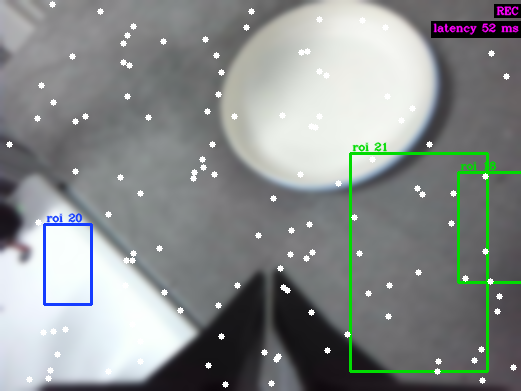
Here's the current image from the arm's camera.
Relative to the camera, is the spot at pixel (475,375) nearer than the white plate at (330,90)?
Yes
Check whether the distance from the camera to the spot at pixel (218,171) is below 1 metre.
Yes
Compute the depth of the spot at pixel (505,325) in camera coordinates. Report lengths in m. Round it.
Approximately 0.26 metres
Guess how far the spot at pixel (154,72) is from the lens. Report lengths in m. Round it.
Approximately 0.50 metres
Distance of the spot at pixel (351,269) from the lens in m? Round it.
Approximately 0.32 metres
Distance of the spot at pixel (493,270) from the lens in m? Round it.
Approximately 0.28 metres
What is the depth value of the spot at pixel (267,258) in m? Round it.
Approximately 0.35 metres
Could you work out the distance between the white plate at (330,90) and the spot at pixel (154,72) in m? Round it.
Approximately 0.25 metres
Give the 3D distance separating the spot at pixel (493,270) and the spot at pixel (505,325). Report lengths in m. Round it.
Approximately 0.04 metres
